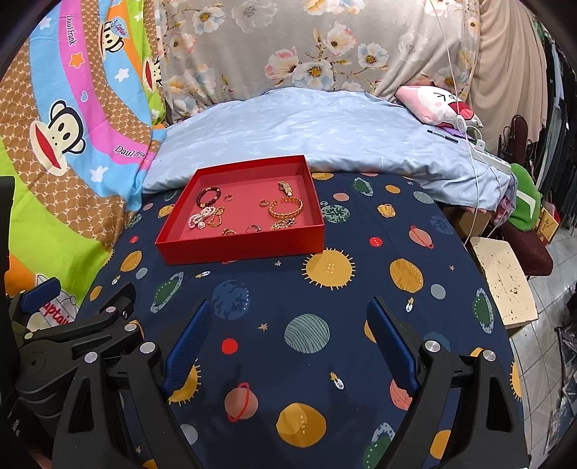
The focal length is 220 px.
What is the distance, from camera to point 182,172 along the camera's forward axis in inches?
18.41

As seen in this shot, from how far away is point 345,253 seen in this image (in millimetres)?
308

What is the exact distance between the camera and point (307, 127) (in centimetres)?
63.8

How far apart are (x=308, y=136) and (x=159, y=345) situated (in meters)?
0.61

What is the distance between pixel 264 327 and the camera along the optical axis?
0.24 meters

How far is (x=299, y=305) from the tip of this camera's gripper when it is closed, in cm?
13.2

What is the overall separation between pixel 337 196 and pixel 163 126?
81.8 centimetres

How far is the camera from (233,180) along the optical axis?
472 millimetres

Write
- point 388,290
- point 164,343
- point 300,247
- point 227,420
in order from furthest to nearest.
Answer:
1. point 300,247
2. point 388,290
3. point 227,420
4. point 164,343

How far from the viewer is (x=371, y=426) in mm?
147

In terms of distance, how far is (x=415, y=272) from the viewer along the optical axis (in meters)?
0.27

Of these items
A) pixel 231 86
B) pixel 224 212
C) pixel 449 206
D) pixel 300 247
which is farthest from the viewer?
pixel 231 86

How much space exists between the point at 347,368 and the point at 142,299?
0.939 ft

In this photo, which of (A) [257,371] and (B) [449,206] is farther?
(B) [449,206]

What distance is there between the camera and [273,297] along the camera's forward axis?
0.27 metres

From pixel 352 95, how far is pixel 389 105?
0.656ft

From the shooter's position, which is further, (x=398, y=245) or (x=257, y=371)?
(x=398, y=245)

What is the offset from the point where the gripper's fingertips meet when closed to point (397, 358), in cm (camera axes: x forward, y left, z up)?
(-5.5, -4.2, -1.0)

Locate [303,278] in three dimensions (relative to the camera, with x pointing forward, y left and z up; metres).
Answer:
(0.282, -0.017, -0.045)

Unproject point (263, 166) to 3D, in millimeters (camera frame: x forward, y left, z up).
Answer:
(457, 57, 163)

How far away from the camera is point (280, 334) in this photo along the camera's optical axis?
0.759 ft

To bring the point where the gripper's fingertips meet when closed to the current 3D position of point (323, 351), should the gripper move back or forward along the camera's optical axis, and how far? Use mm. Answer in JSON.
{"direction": "forward", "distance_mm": 84}

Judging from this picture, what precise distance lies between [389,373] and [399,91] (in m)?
1.24

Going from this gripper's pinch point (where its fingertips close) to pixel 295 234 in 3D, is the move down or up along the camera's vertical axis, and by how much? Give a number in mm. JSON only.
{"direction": "up", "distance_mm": 47}

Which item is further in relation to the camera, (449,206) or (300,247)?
(449,206)

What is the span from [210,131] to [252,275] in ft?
2.11

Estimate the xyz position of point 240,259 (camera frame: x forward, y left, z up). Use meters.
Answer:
(0.309, 0.069, -0.024)
